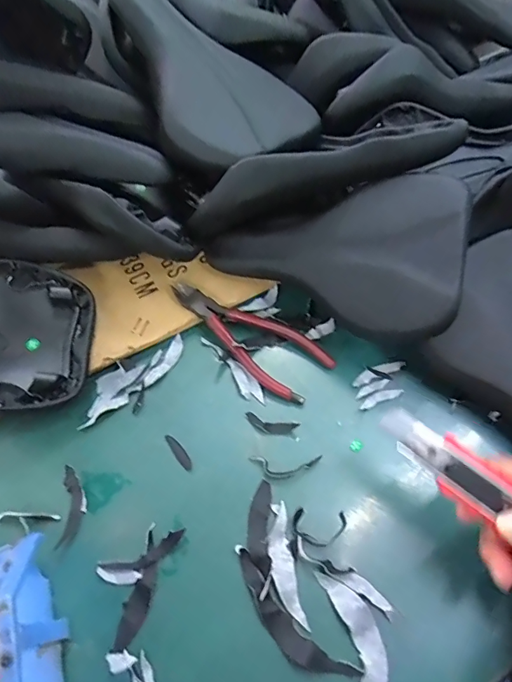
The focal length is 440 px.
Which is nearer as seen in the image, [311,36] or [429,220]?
[429,220]

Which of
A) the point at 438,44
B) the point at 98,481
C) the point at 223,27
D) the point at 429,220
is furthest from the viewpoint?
the point at 438,44

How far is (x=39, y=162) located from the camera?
13.98 inches

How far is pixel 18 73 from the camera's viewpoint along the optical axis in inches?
13.95

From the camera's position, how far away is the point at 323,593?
296 millimetres

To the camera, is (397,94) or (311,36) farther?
(311,36)

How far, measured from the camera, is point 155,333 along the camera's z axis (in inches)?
15.26

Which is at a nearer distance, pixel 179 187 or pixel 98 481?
pixel 98 481

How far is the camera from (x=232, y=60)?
14.70 inches

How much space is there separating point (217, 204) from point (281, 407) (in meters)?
0.173

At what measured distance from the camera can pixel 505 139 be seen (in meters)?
0.374

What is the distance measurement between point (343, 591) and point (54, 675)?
0.189m

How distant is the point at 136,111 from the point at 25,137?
0.105 metres

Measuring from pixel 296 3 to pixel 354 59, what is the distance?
146 millimetres

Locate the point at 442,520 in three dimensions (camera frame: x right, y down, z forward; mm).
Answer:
(137, 132, 321)

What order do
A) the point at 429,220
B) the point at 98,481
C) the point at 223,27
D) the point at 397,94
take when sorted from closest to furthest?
the point at 429,220 → the point at 98,481 → the point at 397,94 → the point at 223,27

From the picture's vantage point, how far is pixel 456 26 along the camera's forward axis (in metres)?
0.537

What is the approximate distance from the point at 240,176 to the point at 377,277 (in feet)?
0.421

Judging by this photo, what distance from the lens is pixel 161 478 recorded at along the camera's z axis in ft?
1.111

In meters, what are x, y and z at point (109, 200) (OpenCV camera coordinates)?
(-0.112, -0.107, 0.332)

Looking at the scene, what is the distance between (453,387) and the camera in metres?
0.357

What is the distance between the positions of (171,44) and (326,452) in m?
0.357

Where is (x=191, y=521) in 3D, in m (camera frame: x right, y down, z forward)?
(-0.048, 0.133, 0.322)
